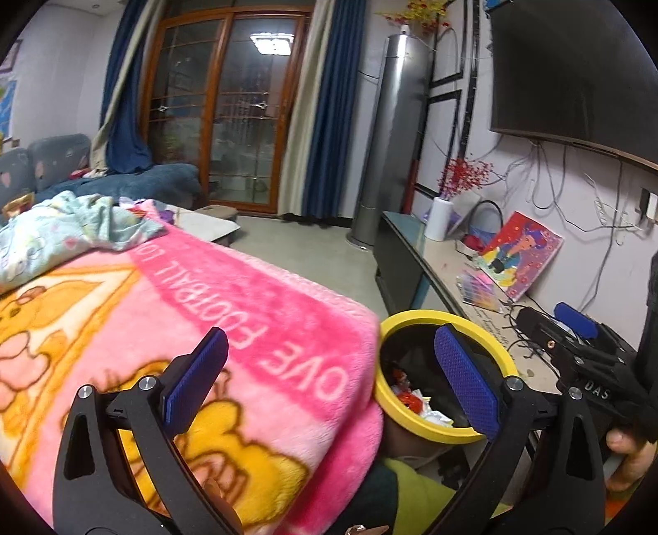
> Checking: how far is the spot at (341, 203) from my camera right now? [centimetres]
around 228.5 centimetres
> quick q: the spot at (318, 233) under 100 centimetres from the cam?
nope
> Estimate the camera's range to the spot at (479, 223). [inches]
around 43.1 inches
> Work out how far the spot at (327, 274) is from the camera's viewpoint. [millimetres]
around 1600 millimetres
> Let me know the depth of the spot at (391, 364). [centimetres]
around 47.7 centimetres
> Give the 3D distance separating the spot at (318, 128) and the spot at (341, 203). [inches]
around 28.6 inches
